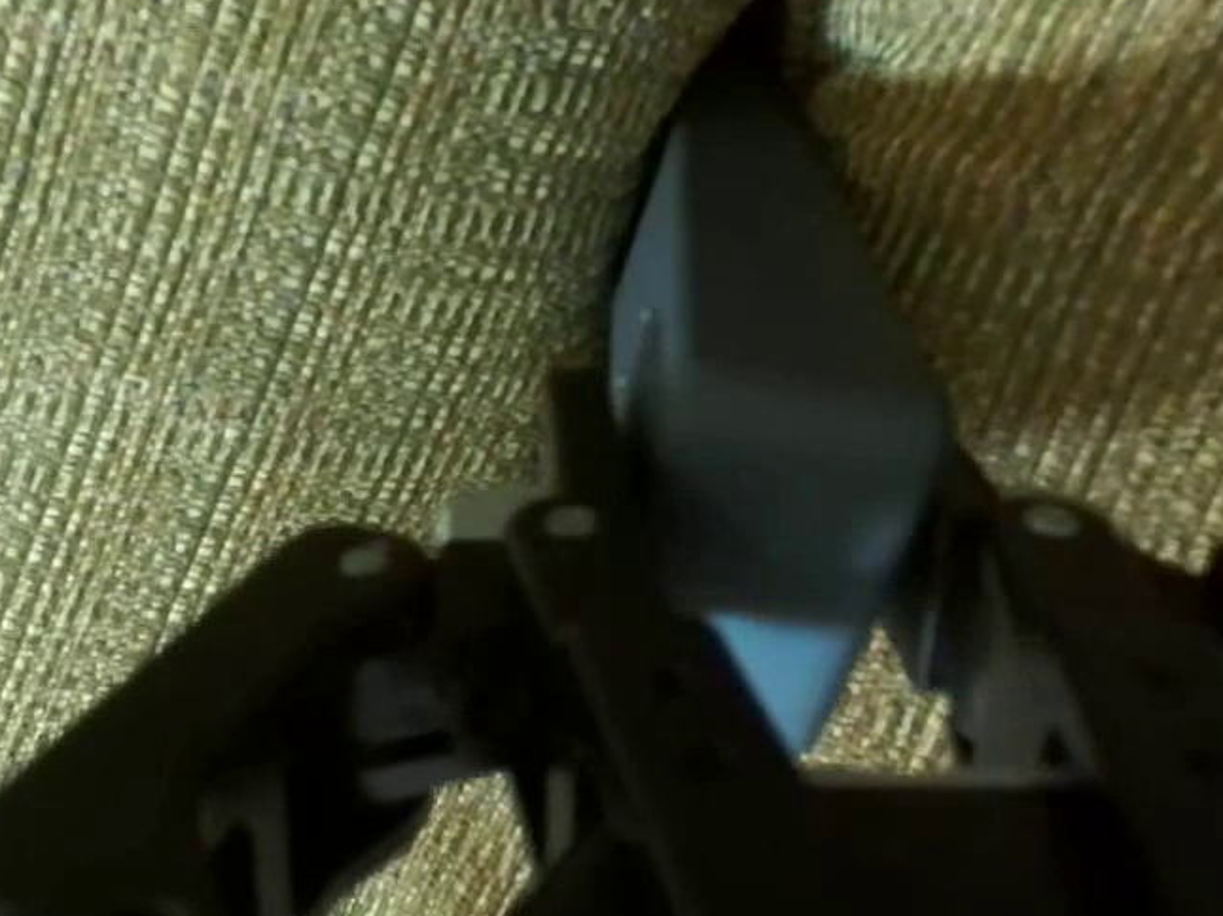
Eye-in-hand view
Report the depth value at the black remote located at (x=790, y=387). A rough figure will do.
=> 14 cm
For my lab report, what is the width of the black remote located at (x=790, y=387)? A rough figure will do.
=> 3 cm
